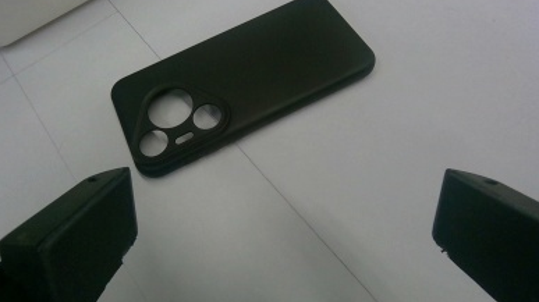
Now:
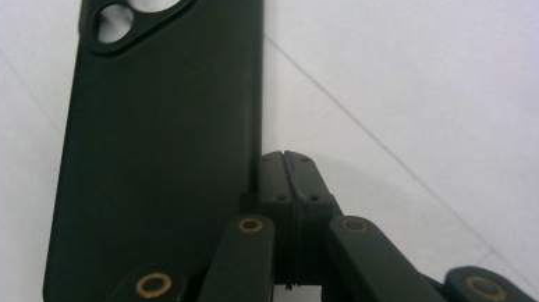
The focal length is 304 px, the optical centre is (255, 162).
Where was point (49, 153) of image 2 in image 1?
hidden
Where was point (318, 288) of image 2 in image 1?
out of view
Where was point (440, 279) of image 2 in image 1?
out of view
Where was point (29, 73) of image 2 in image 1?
hidden
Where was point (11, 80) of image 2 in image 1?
hidden
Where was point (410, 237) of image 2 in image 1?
out of view
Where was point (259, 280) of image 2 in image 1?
on the gripper
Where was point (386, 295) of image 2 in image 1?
on the gripper
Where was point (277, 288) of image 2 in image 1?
out of view
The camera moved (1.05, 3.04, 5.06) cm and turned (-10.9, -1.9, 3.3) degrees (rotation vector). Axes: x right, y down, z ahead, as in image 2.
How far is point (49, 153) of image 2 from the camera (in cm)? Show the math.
Match in image 1: hidden, so can't triangulate
Estimated depth ≈ 12.9 cm
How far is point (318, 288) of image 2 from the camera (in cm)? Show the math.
Match in image 1: out of view, so can't triangulate
Estimated depth ≈ 10.4 cm
